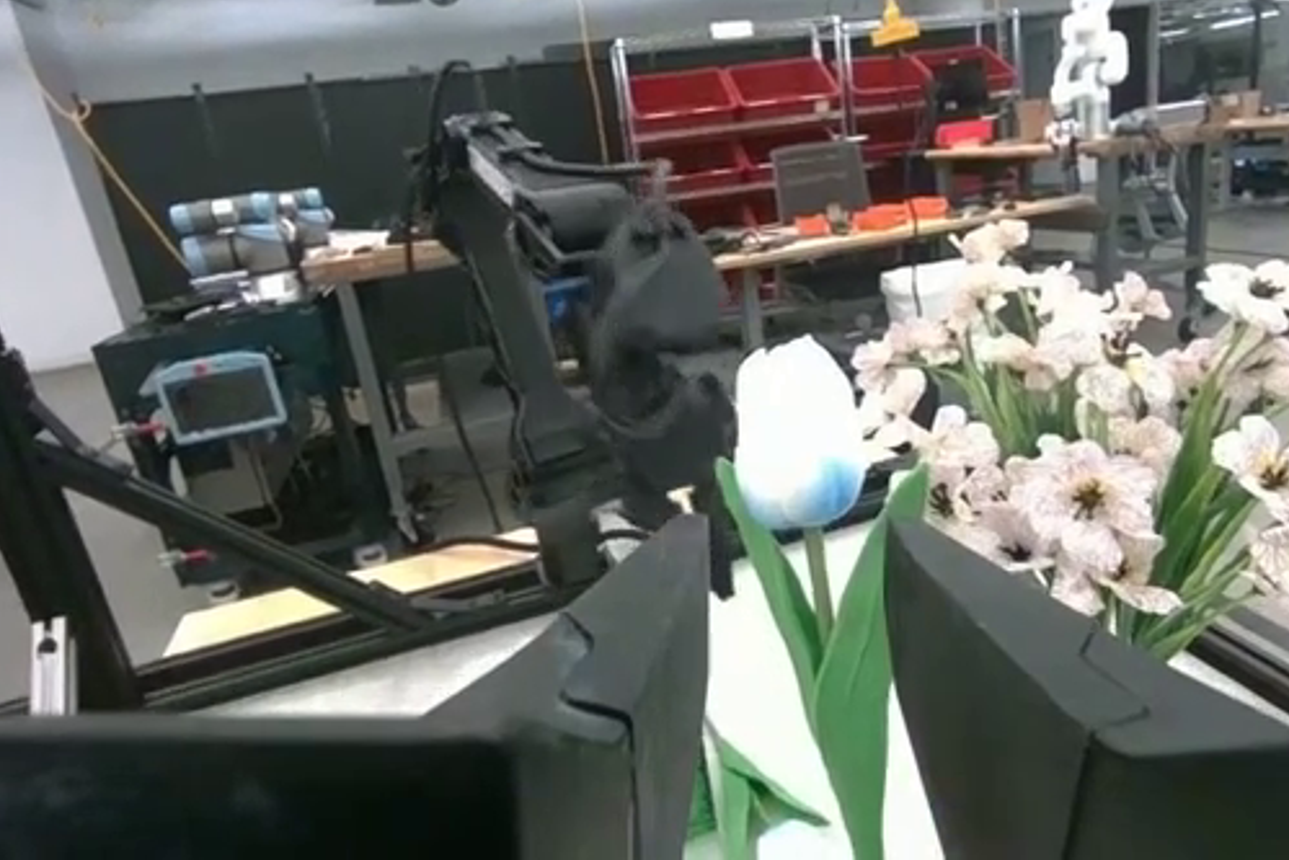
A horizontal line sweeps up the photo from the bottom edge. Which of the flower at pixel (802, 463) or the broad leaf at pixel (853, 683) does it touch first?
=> the broad leaf
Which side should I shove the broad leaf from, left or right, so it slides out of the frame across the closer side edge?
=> left
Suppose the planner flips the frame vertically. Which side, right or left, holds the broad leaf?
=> right
